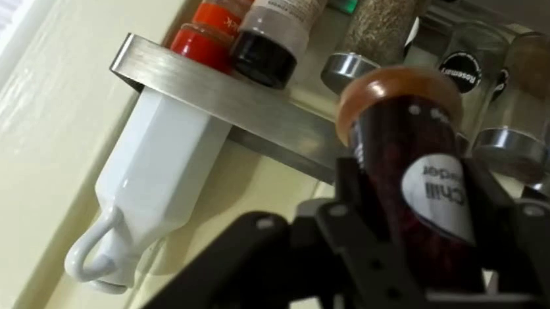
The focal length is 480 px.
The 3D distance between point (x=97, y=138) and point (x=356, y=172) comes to 24.5 cm.
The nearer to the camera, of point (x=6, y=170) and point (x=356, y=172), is point (x=356, y=172).
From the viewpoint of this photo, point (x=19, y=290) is 33.4 cm away.
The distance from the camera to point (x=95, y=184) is 34.3 cm.
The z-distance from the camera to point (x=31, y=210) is 34.0 cm.
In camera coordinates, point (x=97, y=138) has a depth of 34.4 cm.
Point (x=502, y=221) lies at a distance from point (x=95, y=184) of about 28.5 cm.
